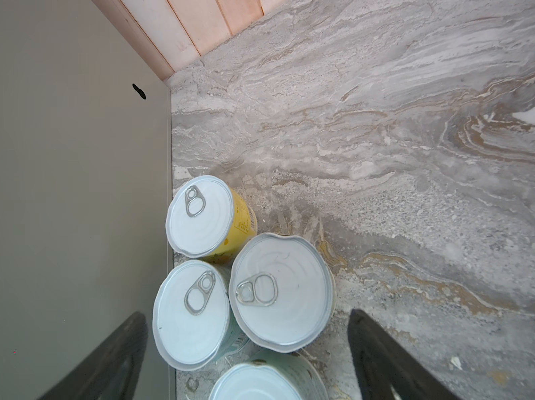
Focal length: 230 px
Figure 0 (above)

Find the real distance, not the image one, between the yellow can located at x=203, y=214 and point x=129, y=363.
About 136 millimetres
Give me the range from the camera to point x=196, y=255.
About 191 millimetres
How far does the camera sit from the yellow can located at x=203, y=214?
About 205 millimetres
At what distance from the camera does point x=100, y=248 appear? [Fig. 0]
About 179 millimetres
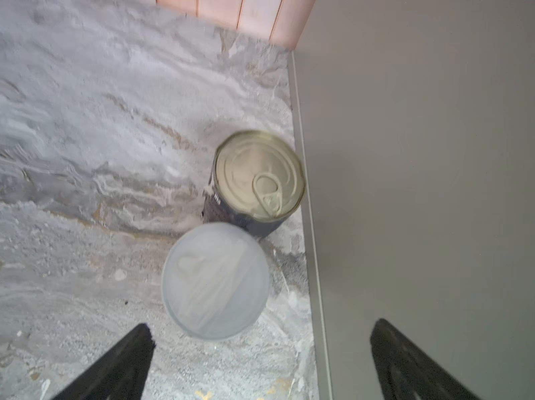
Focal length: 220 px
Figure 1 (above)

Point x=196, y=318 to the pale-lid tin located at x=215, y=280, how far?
About 24 millimetres
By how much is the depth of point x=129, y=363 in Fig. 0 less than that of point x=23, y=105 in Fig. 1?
159 millimetres
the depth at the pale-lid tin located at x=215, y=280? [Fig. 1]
About 152 millimetres
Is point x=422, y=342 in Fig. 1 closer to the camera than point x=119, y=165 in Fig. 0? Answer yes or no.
Yes
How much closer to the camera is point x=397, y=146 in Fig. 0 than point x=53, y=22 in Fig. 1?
51 millimetres
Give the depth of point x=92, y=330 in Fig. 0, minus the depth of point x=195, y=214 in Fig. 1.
-97 millimetres
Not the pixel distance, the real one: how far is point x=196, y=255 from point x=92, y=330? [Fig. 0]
About 89 millimetres
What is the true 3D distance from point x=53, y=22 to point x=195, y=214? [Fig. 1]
About 298 millimetres
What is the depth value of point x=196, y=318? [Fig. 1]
About 139 millimetres
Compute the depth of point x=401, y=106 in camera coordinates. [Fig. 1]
About 172 millimetres
